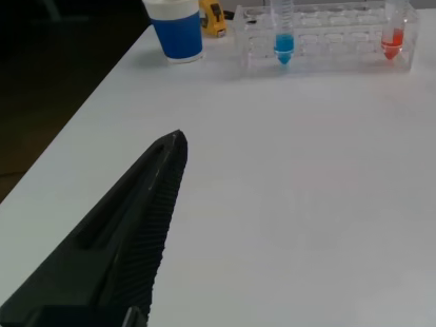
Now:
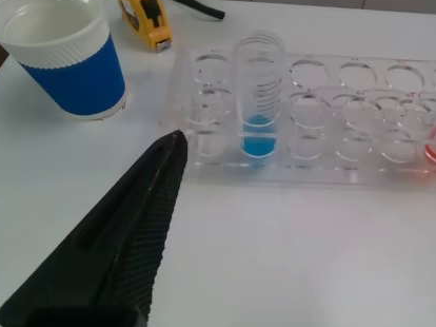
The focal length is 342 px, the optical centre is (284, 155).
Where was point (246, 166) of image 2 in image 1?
[277, 70]
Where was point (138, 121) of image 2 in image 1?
[210, 62]
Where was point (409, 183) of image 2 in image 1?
[377, 69]
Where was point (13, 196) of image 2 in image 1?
[144, 92]
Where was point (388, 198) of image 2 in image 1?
[364, 75]
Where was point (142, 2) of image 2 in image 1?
[211, 6]
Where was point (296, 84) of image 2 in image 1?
[301, 15]
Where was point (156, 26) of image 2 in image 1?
[218, 21]
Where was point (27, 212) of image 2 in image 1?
[153, 96]
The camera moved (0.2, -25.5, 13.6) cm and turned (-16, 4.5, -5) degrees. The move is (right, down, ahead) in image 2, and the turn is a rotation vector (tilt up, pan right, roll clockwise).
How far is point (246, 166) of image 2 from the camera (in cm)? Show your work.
Match in image 1: (277, 70)
Lens distortion: small
With the camera's turn undone = (277, 70) rotated by (16, -4.5, 5) degrees = (260, -44)
Shift in y = -44 − 166 = -210 px
Pixels from centre = -44 − 155 = -199 px
Depth = (focal length × move down − pixels from centre × move ahead) ÷ shift = (342 × (-25.5) − (-199) × 13.6) ÷ (-210) = (-8721 − (-2706.4)) ÷ (-210) = -6014.6 ÷ (-210) = 28.6 cm
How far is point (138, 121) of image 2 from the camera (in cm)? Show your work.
Match in image 1: (210, 62)
Lens distortion: small
With the camera's turn undone = (210, 62) rotated by (16, -4.5, 5) degrees = (184, -64)
Shift in y = -64 − 121 = -185 px
Pixels from centre = -64 − 155 = -219 px
Depth = (focal length × move down − pixels from centre × move ahead) ÷ shift = (342 × (-25.5) − (-219) × 13.6) ÷ (-185) = (-8721 − (-2978.4)) ÷ (-185) = -5742.6 ÷ (-185) = 31.0 cm
